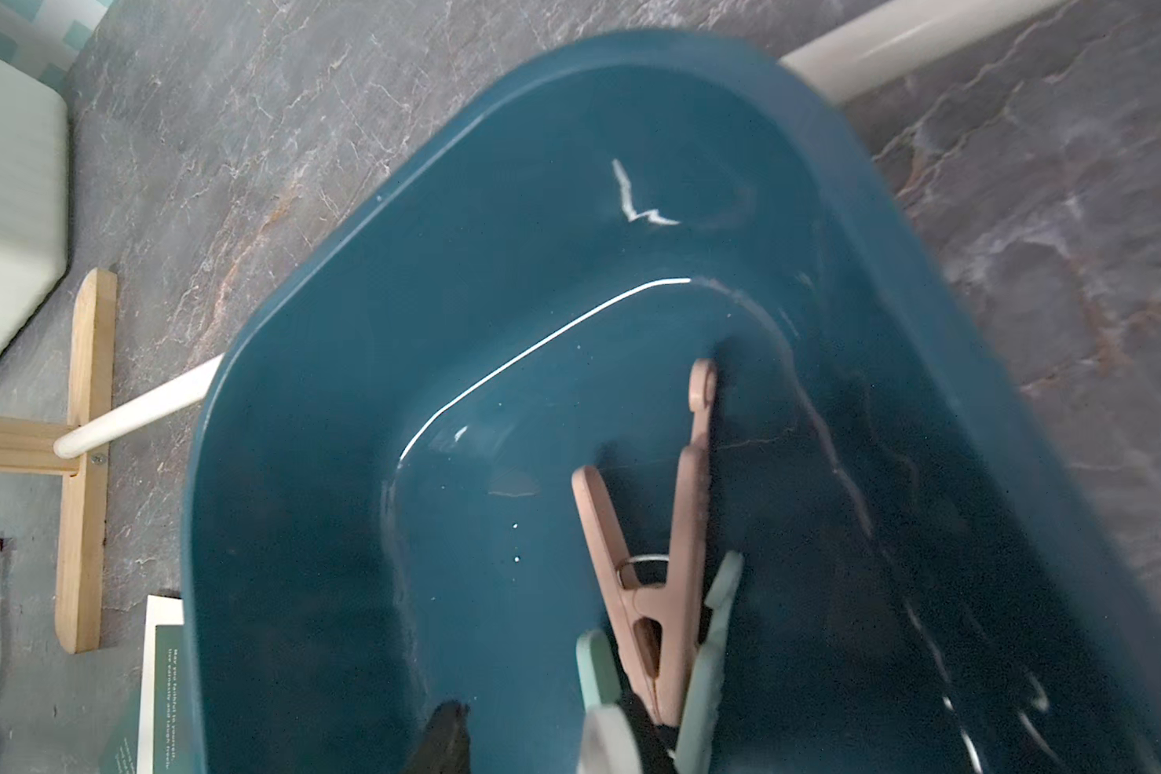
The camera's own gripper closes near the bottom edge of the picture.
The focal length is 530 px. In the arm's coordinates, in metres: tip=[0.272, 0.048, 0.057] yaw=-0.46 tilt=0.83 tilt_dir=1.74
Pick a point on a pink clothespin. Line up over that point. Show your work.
Pink clothespin: pixel (655, 613)
Spot straight below the gripper: (559, 749)
Offset right in the image ~ 0.007 m
Offset up in the image ~ 0.019 m
Image right, in the arm's axes = (cos(yaw), sin(yaw)) = (cos(-0.46), sin(-0.46)) = (0.896, -0.444)
Image up, in the arm's axes = (-sin(yaw), cos(yaw)) = (0.444, 0.896)
Move = offset right * image right + offset up * image up = 0.007 * (0.896, -0.444) + 0.019 * (0.444, 0.896) = (0.015, 0.014) m
Goal = tip + move = (0.272, 0.048) + (0.015, 0.014) = (0.287, 0.062) m
Distance to move = sqrt(0.015**2 + 0.014**2) = 0.021 m
Lined up already (within 0.02 m)? 0.021 >= 0.02, so no
